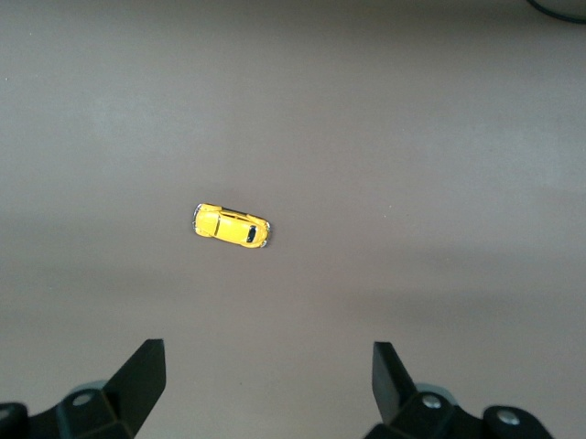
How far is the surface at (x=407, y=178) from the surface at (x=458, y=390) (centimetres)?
34.3 cm
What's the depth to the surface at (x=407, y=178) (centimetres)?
51.8 cm
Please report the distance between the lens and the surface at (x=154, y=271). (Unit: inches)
21.4 in
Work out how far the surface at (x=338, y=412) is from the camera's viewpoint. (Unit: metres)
0.563 m
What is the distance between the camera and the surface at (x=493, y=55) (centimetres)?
49.3 cm
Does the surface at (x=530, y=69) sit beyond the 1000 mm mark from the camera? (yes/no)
no
